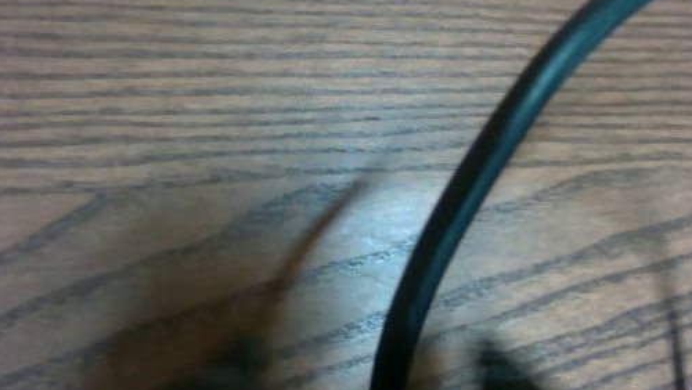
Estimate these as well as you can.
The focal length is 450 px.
[request] what is distance of the spot at pixel (375, 169) to the camera
Round it.
[reply] 12 centimetres.
[request] Compute the depth of the spot at pixel (231, 379) in camera coordinates. Round it.
[reply] 7 centimetres.
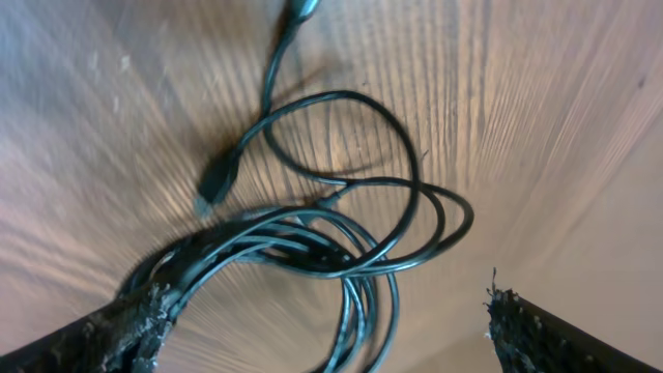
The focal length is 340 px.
[request] what is distance of the spot at pixel (549, 62) to the camera
Round it.
[reply] 24 centimetres.
[request] Compute the depth of the spot at pixel (635, 323) in camera coordinates. Round it.
[reply] 53 centimetres.
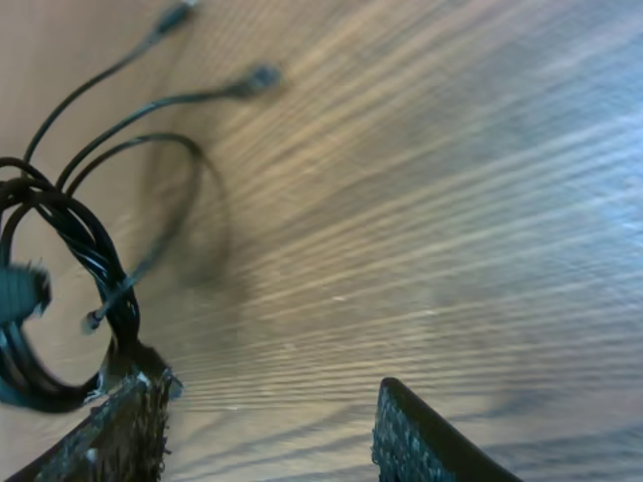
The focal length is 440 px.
[request] what is distance of the spot at pixel (436, 392) to the camera
Round it.
[reply] 17 centimetres.
[request] Compute the depth of the spot at pixel (162, 247) in camera coordinates. Round it.
[reply] 31 centimetres.
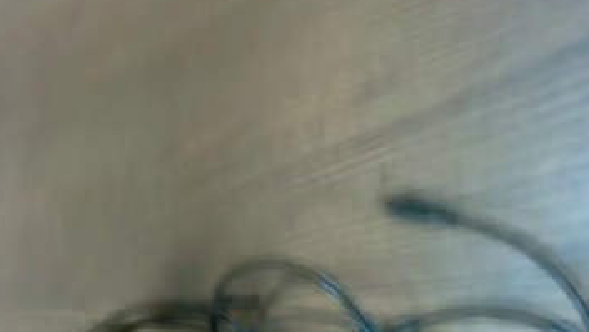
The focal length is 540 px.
[request] what is distance of the spot at pixel (526, 4) to the camera
Round it.
[reply] 27 centimetres.
[request] Compute the depth of the spot at pixel (84, 309) in camera coordinates. Round it.
[reply] 47 centimetres.
